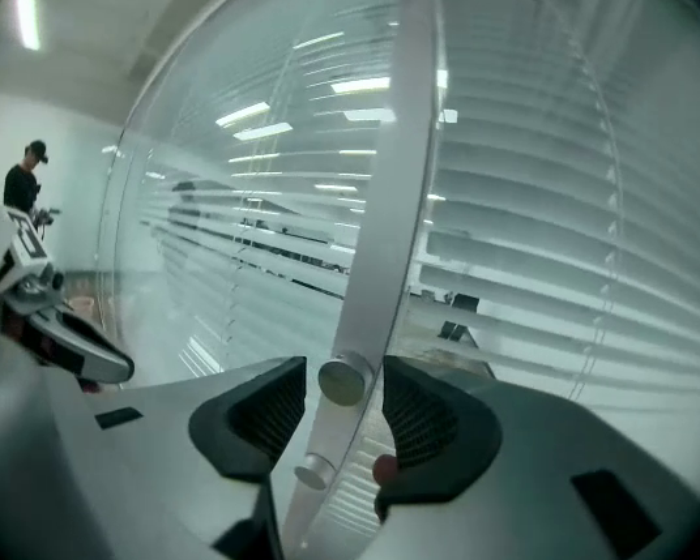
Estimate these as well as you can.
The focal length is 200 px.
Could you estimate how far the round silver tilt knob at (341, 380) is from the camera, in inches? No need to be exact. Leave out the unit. 4
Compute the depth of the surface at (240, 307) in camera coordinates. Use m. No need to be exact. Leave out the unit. 0.21
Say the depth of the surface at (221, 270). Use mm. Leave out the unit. 226
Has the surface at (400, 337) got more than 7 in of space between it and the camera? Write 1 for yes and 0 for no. 0
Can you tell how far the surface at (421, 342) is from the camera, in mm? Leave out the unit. 134
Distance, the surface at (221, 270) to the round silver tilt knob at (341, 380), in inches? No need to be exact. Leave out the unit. 8
